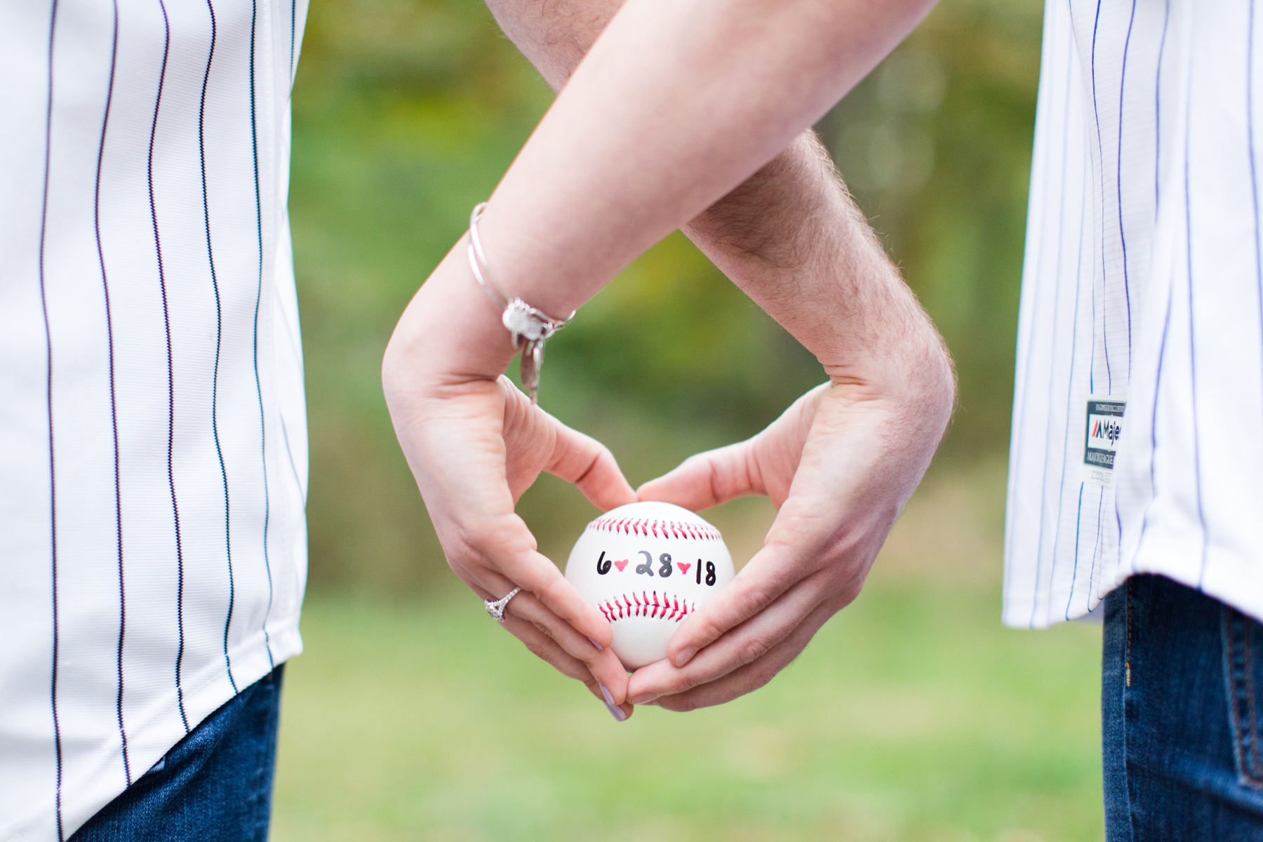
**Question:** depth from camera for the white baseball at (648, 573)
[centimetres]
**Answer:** About 75 centimetres from the camera.

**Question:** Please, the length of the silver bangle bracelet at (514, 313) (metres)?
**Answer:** Looks like 0.07 metres.

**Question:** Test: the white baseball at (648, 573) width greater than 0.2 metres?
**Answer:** no

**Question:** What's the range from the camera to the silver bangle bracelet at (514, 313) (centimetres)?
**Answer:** I'd estimate 55 centimetres.

